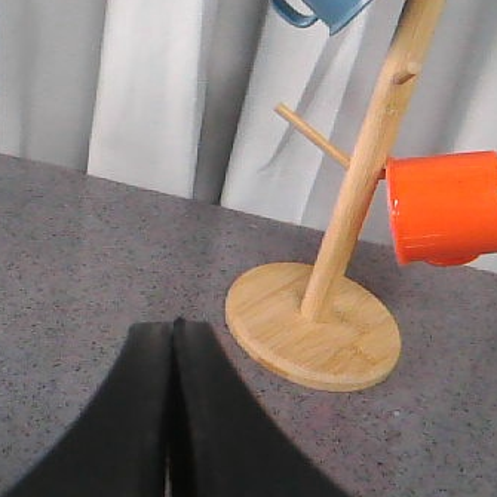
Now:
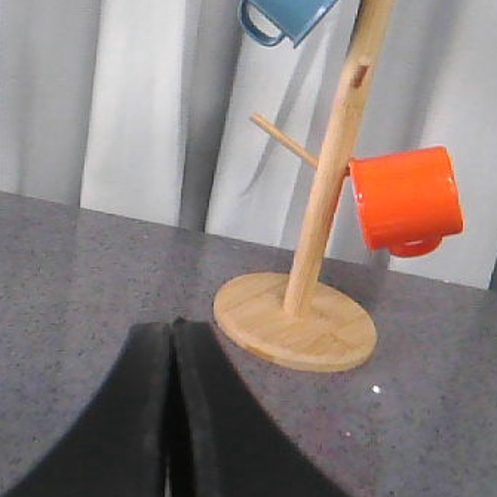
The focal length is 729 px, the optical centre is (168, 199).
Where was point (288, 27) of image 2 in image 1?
[325, 14]
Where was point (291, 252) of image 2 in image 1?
[313, 234]
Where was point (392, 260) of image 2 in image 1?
hidden
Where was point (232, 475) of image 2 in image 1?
on the gripper
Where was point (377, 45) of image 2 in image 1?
[427, 39]
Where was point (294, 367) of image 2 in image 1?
[309, 385]
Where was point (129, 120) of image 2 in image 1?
[141, 85]
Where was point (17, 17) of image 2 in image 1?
out of view
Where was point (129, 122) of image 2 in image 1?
[141, 86]
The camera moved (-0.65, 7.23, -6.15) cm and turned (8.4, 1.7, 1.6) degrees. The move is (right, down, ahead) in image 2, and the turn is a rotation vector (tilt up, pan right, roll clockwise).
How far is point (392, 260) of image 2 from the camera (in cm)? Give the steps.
In image 1: hidden, so can't triangulate
Estimated depth ≈ 72.5 cm
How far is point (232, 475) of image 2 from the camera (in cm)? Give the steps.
In image 1: it moves with the camera, so can't triangulate
Estimated depth ≈ 7.2 cm
